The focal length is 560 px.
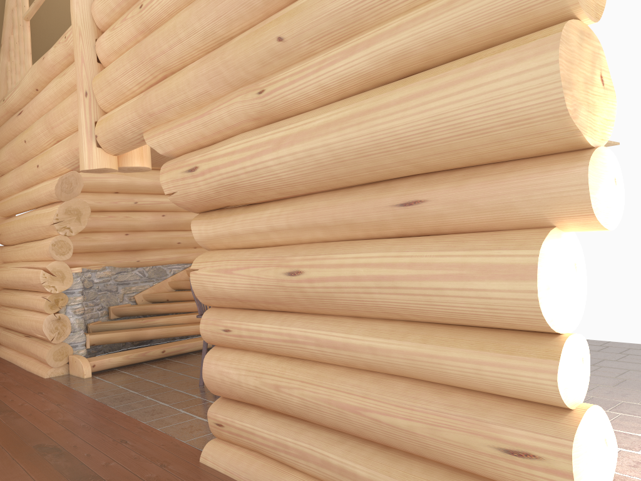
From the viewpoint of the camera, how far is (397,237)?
10.1 ft

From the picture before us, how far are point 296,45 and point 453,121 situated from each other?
1365mm

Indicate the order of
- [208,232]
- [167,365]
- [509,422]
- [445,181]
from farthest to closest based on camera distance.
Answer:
1. [167,365]
2. [208,232]
3. [445,181]
4. [509,422]

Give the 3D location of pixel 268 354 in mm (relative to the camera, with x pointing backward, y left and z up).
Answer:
(-3876, 361, -793)

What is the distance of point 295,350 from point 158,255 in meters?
7.22

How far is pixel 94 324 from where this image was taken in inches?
352

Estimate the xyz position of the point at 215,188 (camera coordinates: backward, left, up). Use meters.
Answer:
(-4.10, 0.78, 0.38)

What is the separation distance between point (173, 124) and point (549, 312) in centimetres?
352

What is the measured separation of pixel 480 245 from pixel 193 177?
2.53 metres

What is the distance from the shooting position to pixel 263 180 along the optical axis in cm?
365

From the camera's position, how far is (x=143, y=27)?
206 inches

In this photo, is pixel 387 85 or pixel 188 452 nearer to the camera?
pixel 387 85

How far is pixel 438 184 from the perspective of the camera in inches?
108

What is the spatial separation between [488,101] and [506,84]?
10 cm

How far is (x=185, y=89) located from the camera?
14.6 ft

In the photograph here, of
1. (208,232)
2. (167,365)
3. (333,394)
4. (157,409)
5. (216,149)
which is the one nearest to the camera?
(333,394)

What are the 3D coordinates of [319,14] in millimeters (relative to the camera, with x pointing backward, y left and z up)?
(-3182, 5, 1297)

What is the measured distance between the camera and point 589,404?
232 cm

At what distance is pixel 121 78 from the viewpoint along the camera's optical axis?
5.46 metres

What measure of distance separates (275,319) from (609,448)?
206 centimetres

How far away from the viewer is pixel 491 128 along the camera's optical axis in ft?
7.82

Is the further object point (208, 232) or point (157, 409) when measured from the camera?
point (157, 409)
